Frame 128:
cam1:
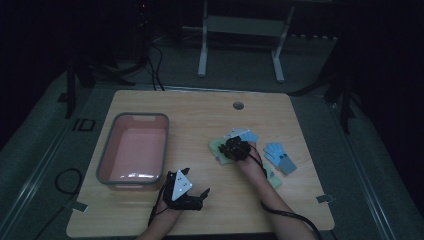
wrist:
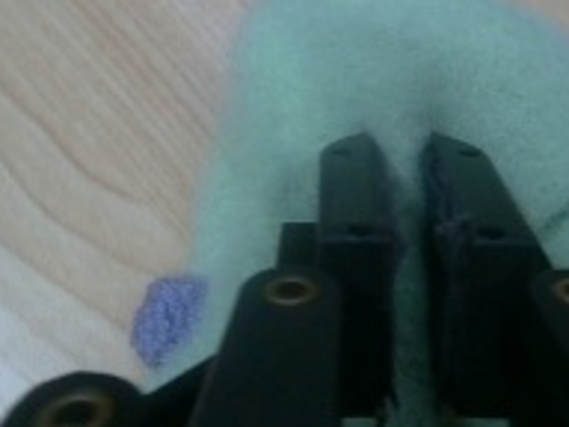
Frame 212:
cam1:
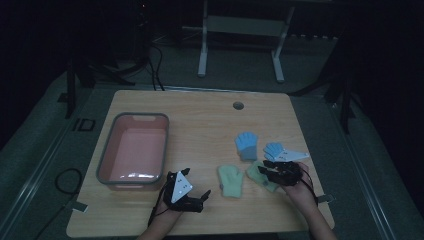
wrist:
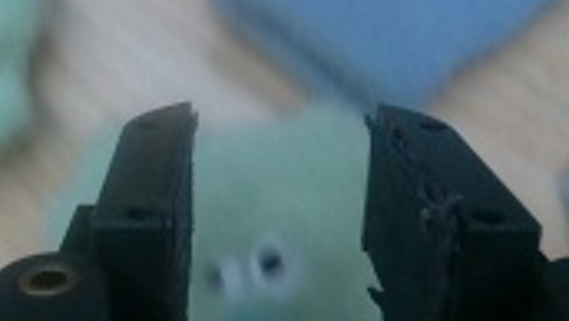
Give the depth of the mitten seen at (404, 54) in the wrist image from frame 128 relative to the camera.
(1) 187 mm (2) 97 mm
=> 2
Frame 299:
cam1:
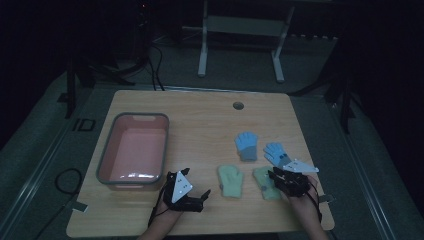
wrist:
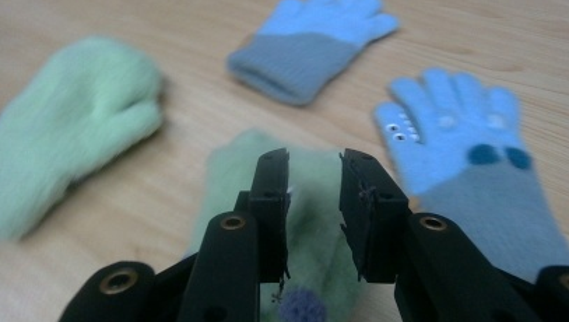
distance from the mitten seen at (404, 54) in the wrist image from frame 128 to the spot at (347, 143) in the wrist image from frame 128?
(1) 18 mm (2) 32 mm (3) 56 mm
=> 1
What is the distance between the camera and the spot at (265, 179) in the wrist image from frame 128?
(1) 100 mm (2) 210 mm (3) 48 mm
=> 1
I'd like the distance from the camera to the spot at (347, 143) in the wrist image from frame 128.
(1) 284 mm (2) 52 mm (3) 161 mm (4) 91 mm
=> 4
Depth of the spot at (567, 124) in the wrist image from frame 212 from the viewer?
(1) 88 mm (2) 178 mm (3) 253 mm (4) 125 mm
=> 2
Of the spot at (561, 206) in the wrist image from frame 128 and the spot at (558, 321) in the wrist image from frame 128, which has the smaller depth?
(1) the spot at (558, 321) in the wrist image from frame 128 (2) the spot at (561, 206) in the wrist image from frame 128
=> 1
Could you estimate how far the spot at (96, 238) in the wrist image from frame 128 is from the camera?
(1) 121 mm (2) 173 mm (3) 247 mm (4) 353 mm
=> 1
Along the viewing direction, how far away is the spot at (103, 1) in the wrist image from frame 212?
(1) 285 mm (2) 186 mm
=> 2
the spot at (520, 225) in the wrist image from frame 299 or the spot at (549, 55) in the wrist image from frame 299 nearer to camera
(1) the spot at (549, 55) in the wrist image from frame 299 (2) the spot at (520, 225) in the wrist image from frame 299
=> 2
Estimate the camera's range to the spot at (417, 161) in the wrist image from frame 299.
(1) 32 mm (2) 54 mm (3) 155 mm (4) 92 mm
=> 3
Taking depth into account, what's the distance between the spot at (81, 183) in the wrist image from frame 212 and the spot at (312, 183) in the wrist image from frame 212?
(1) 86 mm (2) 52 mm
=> 2
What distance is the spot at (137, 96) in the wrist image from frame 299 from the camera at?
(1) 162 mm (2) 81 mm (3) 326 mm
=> 1
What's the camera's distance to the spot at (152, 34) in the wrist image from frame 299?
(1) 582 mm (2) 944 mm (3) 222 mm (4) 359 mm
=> 3
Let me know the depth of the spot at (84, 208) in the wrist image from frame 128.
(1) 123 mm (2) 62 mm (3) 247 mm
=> 1
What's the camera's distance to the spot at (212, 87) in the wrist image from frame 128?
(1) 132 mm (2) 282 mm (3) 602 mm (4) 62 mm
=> 1
